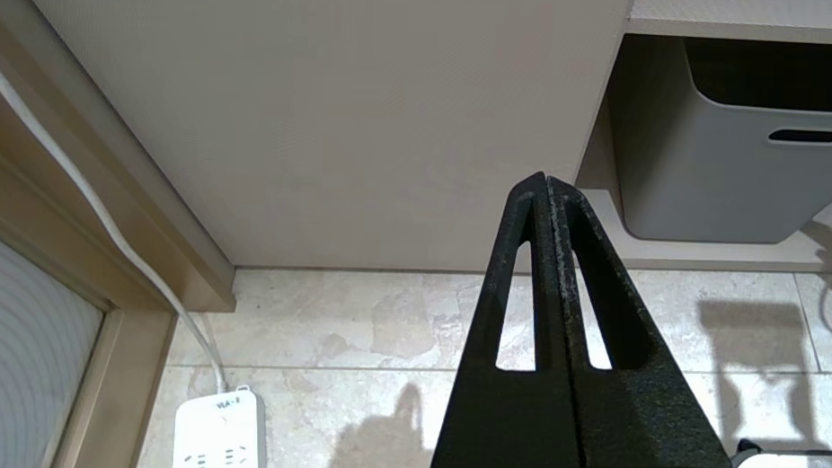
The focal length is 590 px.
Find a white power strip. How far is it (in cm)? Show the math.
Position in the image: (217, 454)
Opposite edges: (173, 452), (261, 452)
Apparent size = 261 - 173 = 88 px
Physical size: about 10.3 cm
Distance from the camera = focal length * physical size / apparent size = 590 * 10.3 / 88 = 69.1 cm
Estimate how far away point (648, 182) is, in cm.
71.8
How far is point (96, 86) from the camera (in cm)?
47.8
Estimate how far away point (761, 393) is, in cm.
77.4
